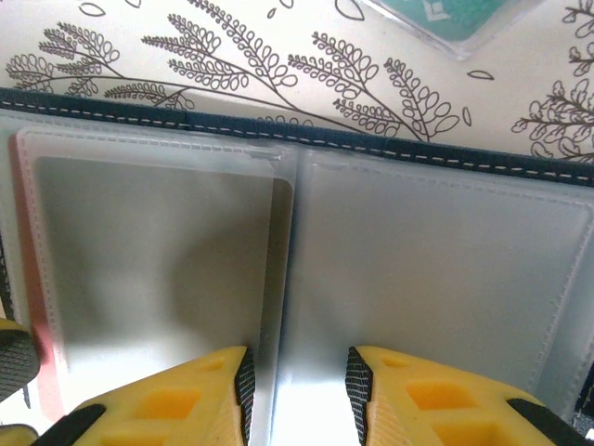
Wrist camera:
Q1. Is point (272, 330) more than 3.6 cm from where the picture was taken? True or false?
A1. true

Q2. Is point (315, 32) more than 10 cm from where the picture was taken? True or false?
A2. false

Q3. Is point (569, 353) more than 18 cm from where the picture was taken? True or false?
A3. false

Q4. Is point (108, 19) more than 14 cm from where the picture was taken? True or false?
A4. false

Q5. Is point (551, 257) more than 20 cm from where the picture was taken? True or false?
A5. false

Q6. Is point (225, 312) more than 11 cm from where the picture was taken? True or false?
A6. false

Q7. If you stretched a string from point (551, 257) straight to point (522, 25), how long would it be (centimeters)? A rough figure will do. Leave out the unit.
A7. 5

